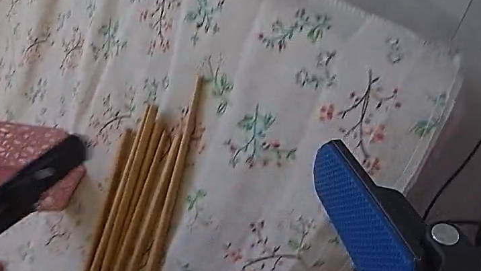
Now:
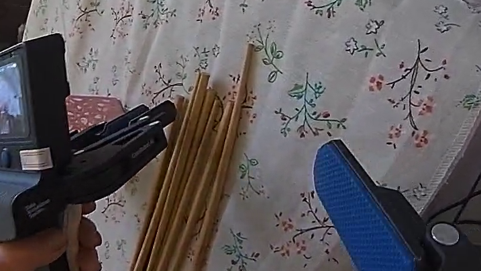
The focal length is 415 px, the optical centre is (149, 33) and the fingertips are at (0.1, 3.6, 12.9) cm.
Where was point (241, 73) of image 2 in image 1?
[190, 105]
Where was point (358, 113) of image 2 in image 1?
[309, 143]
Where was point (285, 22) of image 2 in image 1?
[236, 55]
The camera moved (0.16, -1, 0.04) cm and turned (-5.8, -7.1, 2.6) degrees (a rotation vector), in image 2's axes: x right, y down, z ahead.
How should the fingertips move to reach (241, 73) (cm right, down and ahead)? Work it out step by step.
In image 1: (190, 105)
Lens distortion: small
With the camera's turn undone = (190, 105) rotated by (5.8, 7.1, -2.6) degrees = (244, 60)
Shift in y = 60 - 73 = -13 px
Pixels from centre = 60 - 33 = 27 px
Depth = (focal length * move down - pixels from centre * move ahead) / shift = (415 * (-1) - 27 * 0.04) / (-13) = (-415 - 1.08) / (-13) = -416.08 / (-13) = 32.0 cm
Right of the camera = (x - centre x) * depth / focal length = (241 - 149) * 32.0 / 415 = 7.1 cm
Down from the camera = (y - centre y) * depth / focal length = (73 - 33) * 32.0 / 415 = 3.1 cm
Offset = (right, down, depth) - fingertips = (7.1, 3.1, 32.0) - (0.1, 3.6, 12.9) = (7.0, -0.5, 19.1) cm
If I closed now, would that point be between the fingertips? no
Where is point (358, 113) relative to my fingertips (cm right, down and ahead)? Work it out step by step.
In image 1: (309, 143)
Lens distortion: large, but it mostly cancels out here
With the camera's turn undone = (309, 143) rotated by (5.8, 7.1, -2.6) degrees = (371, 95)
Shift in y = 95 - 113 = -18 px
Pixels from centre = 95 - 33 = 62 px
Depth = (focal length * move down - pixels from centre * move ahead) / shift = (415 * (-1) - 62 * 0.04) / (-18) = (-415 - 2.48) / (-18) = -417.48 / (-18) = 23.2 cm
Right of the camera ~ 13.1 cm
Down from the camera ~ 5.0 cm
Offset = (right, down, depth) - fingertips = (13.1, 5.0, 23.2) - (0.1, 3.6, 12.9) = (13.0, 1.4, 10.3) cm
If I closed now, would that point be between the fingertips? no
